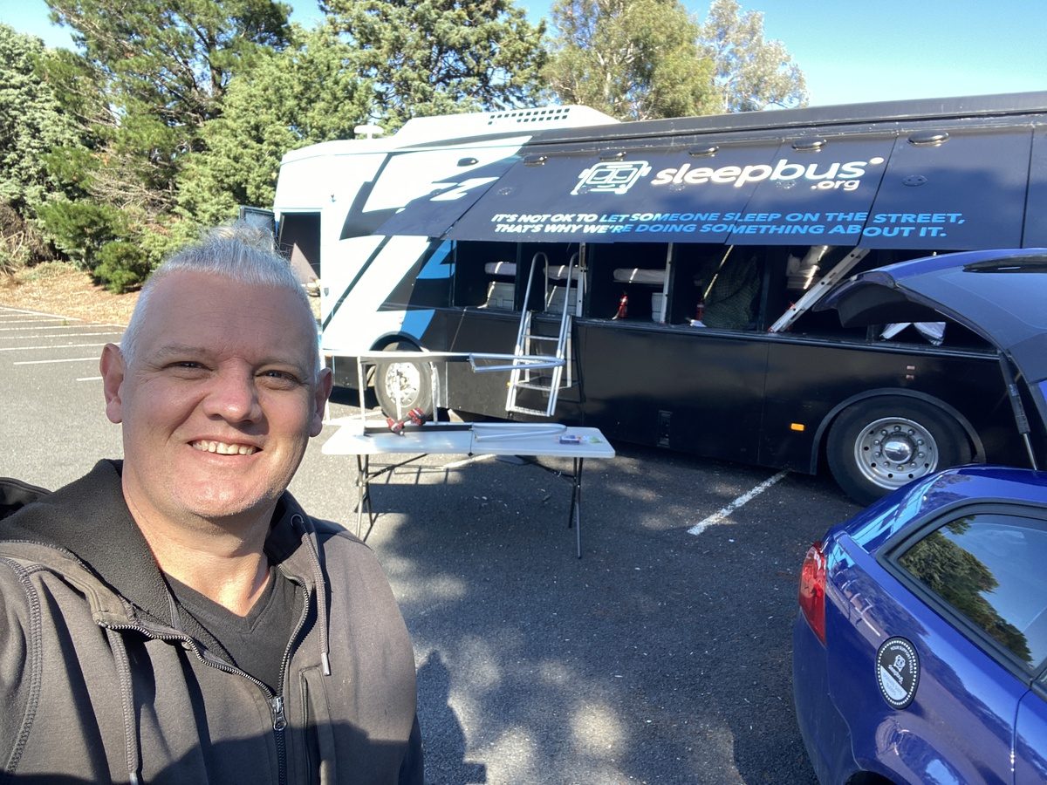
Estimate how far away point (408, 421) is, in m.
5.625
